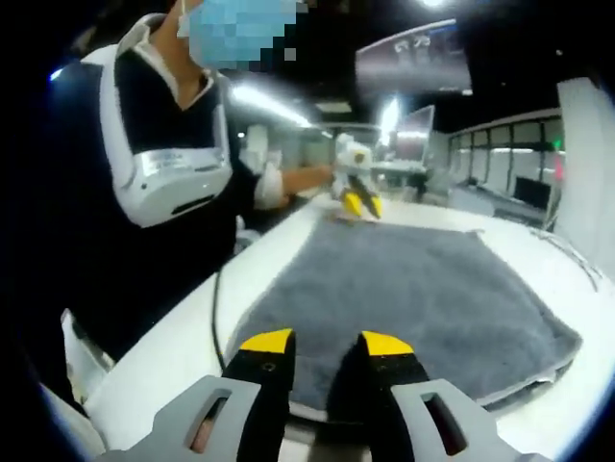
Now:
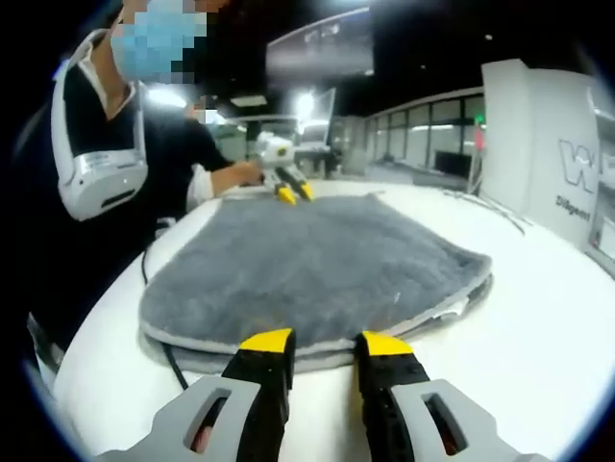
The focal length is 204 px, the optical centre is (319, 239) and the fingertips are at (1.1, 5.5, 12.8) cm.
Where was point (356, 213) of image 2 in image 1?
[461, 251]
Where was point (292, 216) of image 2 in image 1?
[398, 246]
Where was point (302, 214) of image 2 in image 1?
[410, 248]
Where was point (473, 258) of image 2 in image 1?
[566, 333]
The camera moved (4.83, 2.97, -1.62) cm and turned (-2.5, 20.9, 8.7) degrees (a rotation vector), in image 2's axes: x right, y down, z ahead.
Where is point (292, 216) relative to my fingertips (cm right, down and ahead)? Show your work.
Match in image 1: (398, 246)
Lens distortion: too large to triangulate
Depth ≈ 32.2 cm
Right of the camera = (x - centre x) · depth / focal length = (292 - 319) · 32.2 / 204 = -4.3 cm
Down from the camera = (y - centre y) · depth / focal length = (216 - 239) · 32.2 / 204 = -3.6 cm
Offset = (right, down, depth) - fingertips = (-4.3, -3.6, 32.2) - (1.1, 5.5, 12.8) = (-5.4, -9.1, 19.4) cm
Would closing now pinch that exact spot? no
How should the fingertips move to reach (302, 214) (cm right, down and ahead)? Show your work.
Match in image 1: (410, 248)
Lens distortion: too large to triangulate
Depth ≈ 33.0 cm
Right of the camera ≈ -2.9 cm
Down from the camera ≈ -4.1 cm
Offset = (right, down, depth) - fingertips = (-2.9, -4.1, 33.0) - (1.1, 5.5, 12.8) = (-4.0, -9.6, 20.2) cm
Would closing now pinch that exact spot? no
